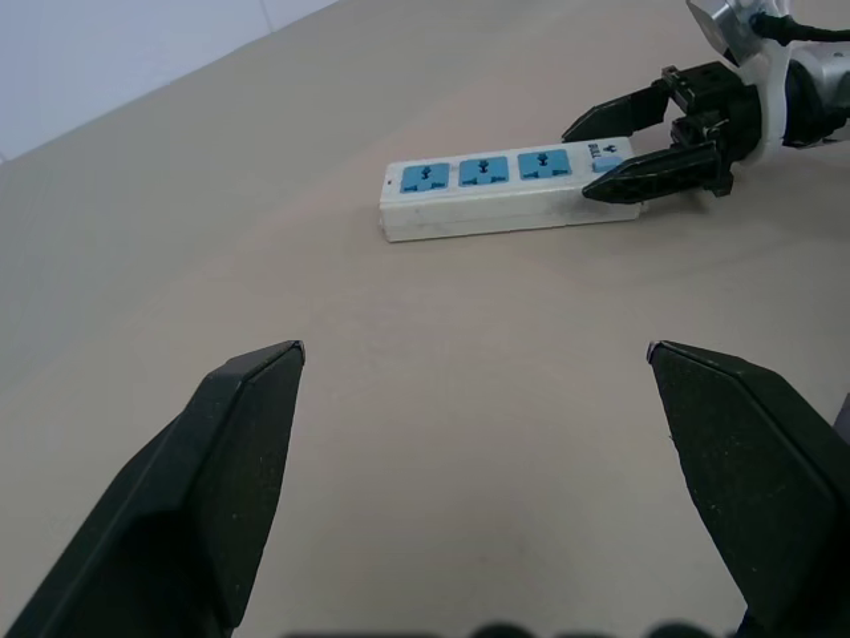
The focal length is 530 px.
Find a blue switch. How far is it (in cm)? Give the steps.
Location: (541, 165)
Endpoints: (519, 167), (569, 162)
Apparent span = sqrt((569 - 519)^2 + (167 - 162)^2) = 50 px
Actual span: about 3.3 cm
Depth = focal length * actual span / apparent span = 530 * 3.3 / 50 = 35.0 cm
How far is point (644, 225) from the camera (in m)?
0.34
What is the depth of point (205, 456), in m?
0.06
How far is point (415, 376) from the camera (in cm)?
29.5
